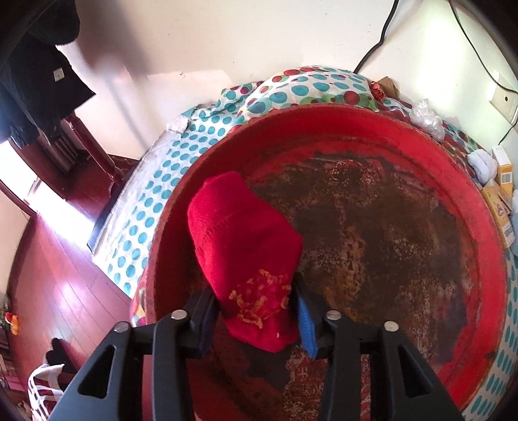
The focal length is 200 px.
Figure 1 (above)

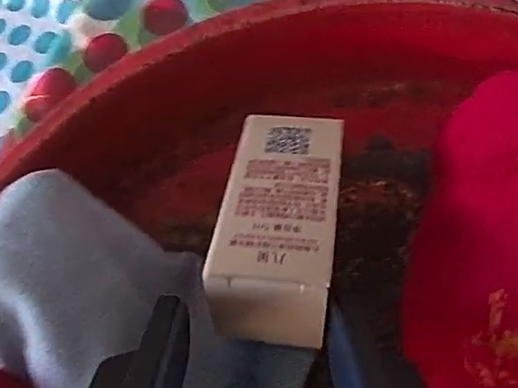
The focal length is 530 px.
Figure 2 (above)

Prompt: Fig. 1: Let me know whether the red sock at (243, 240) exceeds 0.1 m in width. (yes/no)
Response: no

